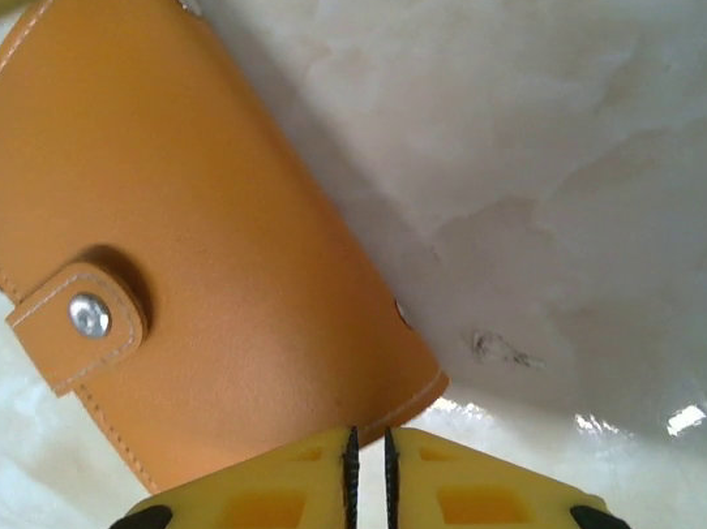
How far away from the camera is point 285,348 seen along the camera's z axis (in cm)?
10.0

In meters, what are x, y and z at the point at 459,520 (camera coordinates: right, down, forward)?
(0.015, 0.036, 0.071)

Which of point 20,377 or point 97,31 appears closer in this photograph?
point 97,31

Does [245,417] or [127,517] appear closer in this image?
[127,517]

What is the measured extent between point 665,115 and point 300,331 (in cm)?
7.5

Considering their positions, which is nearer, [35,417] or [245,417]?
[245,417]

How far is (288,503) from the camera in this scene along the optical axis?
0.070 metres

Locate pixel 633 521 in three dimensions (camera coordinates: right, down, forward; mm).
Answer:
(57, 52, 102)

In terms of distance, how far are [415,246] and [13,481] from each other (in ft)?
0.488

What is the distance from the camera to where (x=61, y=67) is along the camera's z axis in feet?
0.330

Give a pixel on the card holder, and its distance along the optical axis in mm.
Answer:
[214,201], 98 mm

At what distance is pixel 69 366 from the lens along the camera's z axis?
0.372 ft

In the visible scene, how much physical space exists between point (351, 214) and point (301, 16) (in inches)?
1.57

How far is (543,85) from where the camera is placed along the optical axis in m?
0.089

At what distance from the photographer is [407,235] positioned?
0.103 m

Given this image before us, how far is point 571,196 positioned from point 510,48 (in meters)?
0.028

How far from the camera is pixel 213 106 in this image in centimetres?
9.6

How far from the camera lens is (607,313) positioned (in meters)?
0.094
